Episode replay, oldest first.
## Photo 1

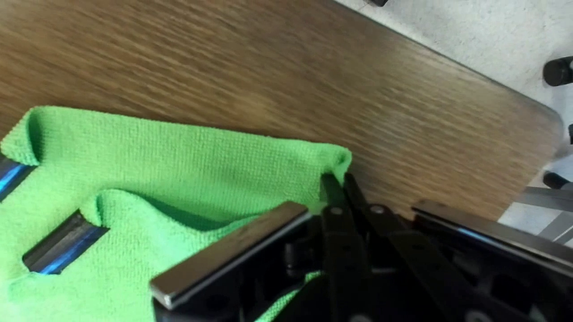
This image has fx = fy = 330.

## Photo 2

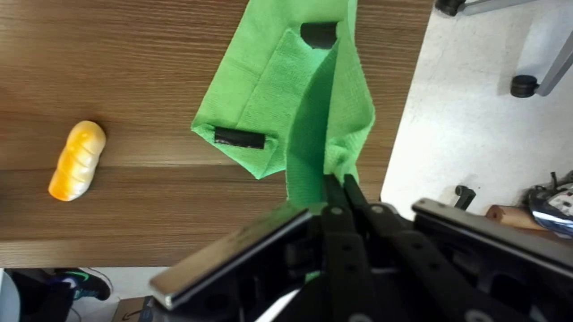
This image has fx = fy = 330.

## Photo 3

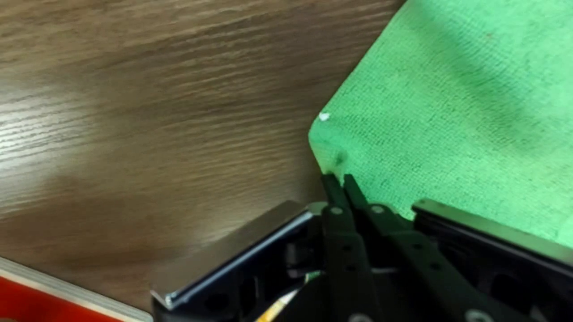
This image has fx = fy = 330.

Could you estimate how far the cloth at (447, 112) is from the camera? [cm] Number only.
16.7
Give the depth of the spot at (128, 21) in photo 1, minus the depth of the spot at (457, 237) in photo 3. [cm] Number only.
2.9
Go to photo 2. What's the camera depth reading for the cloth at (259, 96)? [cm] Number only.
30.9
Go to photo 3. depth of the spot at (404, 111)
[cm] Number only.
16.9
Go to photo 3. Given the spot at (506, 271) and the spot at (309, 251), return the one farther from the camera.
spot at (309, 251)
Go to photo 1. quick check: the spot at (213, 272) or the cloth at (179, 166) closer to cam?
spot at (213, 272)
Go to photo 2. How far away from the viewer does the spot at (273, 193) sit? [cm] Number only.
37.5
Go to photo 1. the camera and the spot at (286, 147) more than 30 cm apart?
no
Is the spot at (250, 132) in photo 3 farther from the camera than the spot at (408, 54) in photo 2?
no
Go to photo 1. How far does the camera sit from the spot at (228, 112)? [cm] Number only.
15.7
